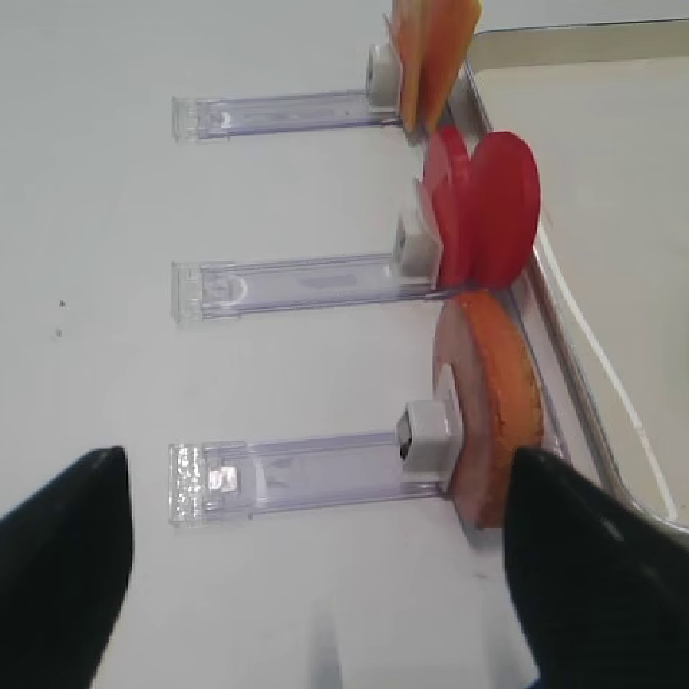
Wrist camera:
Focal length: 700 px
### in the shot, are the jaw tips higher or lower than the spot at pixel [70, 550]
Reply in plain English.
The jaw tips are higher in the shot.

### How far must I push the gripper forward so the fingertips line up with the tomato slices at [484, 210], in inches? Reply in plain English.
The forward distance from the fingertips along the approach axis to the tomato slices at [484, 210] is 9.5 in.

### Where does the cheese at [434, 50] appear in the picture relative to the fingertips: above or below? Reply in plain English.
The cheese at [434, 50] appears above the fingertips in the picture.

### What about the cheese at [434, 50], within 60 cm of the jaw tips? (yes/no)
yes

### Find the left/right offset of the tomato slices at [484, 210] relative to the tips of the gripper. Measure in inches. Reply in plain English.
Measured left/right from the fingertips, the tomato slices at [484, 210] sits 3.4 in right.

